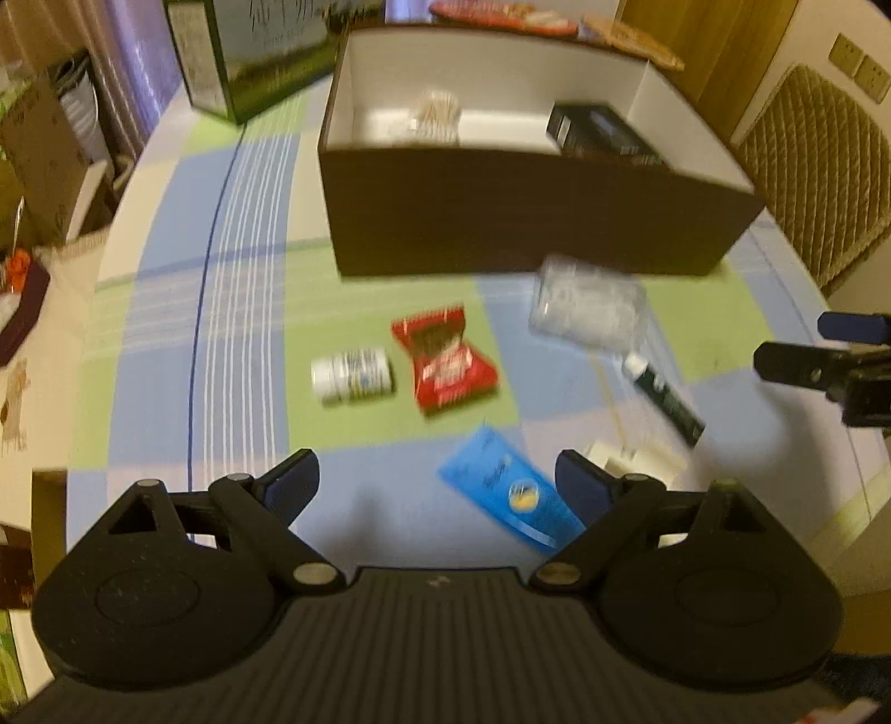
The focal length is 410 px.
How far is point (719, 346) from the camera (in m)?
0.288
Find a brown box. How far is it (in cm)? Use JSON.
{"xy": [502, 223], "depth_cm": 25.8}
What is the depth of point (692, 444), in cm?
24.2
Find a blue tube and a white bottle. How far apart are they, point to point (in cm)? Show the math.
Blue tube: at (513, 493), depth: about 22.3 cm
White bottle: at (351, 376), depth: about 24.2 cm
Difference across the image: about 11.6 cm
Depth difference = 24.2 - 22.3 = 1.9 cm
Total distance = sqrt(difference across the image^2 + depth difference^2) = sqrt(11.6^2 + 1.9^2) = 11.8 cm
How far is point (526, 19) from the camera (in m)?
0.396
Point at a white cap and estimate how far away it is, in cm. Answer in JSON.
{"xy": [634, 365], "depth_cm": 26.5}
